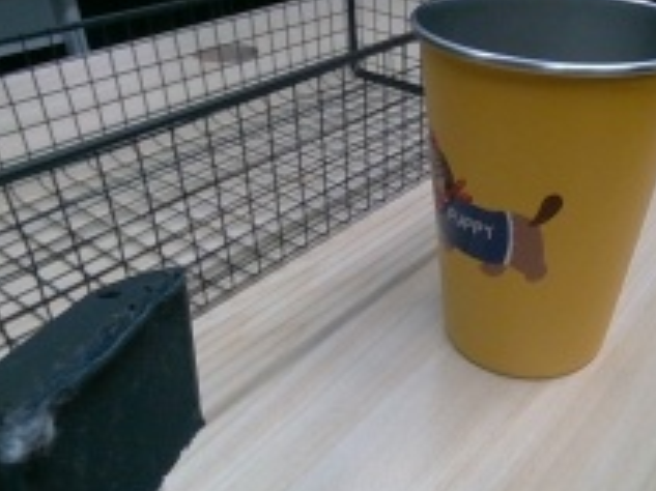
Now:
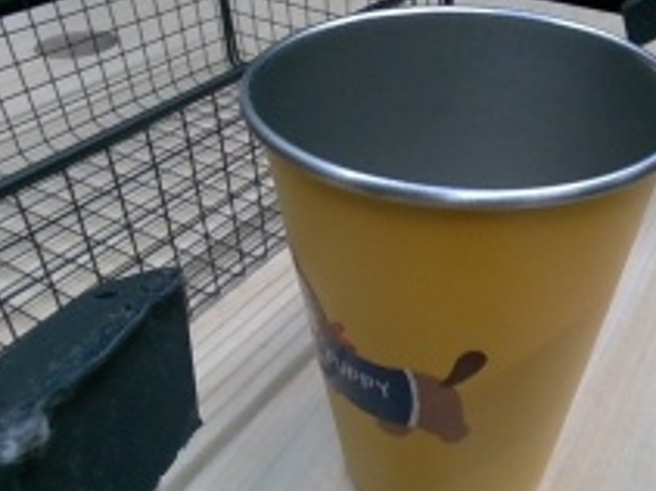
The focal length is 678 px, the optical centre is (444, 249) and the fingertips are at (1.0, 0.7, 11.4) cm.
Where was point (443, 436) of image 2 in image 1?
[527, 275]
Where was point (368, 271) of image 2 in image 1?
[487, 128]
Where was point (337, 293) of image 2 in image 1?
[464, 153]
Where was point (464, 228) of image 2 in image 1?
[553, 90]
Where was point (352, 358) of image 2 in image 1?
[468, 209]
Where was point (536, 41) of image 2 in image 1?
[607, 14]
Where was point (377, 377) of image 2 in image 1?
[485, 221]
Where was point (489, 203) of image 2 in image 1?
[571, 71]
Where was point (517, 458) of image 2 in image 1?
[579, 311]
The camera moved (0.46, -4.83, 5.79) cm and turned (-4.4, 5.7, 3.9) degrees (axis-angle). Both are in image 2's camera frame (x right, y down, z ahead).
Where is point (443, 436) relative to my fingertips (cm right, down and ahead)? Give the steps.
Same point in image 1: (527, 275)
Lens distortion: small
With the camera's turn undone = (527, 275) rotated by (4.4, -5.7, -3.9) degrees = (459, 220)
Disparity in y = 220 - 436 = -216 px
Pixels from centre = 220 - 249 = -29 px
Depth = (focal length * move down - pixels from centre * move ahead) / disparity = (678 * (-4.83) - (-29) * 5.79) / (-216) = (-3274.74 - (-167.91)) / (-216) = -3106.83 / (-216) = 14.4 cm
Right of the camera = (x - centre x) * depth / focal length = (443 - 444) * 14.4 / 678 = 0.0 cm
Down from the camera = (y - centre y) * depth / focal length = (436 - 249) * 14.4 / 678 = 4.0 cm
From the fingertips = (right, down, depth) - fingertips = (0.0, 4.0, 14.4) - (1.0, 0.7, 11.4) = (-1.0, 3.3, 3.0) cm
Is that point where the fingertips would close? no
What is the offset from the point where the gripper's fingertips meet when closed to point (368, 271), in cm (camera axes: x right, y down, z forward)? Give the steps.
Same point in image 1: (487, 128)
Lens distortion: small
With the camera's turn undone = (487, 128) rotated by (4.4, -5.7, -3.9) degrees = (409, 73)
Disparity in y = 73 - 271 = -198 px
Pixels from centre = 73 - 249 = -176 px
Depth = (focal length * move down - pixels from centre * move ahead) / disparity = (678 * (-4.83) - (-176) * 5.79) / (-198) = (-3274.74 - (-1019.04)) / (-198) = -2255.7 / (-198) = 11.4 cm
Right of the camera = (x - centre x) * depth / focal length = (368 - 444) * 11.4 / 678 = -1.3 cm
Down from the camera = (y - centre y) * depth / focal length = (271 - 249) * 11.4 / 678 = 0.4 cm
From the fingertips = (right, down, depth) - fingertips = (-1.3, 0.4, 11.4) - (1.0, 0.7, 11.4) = (-2.3, -0.3, 0.0) cm
Is that point where the fingertips would close? maybe
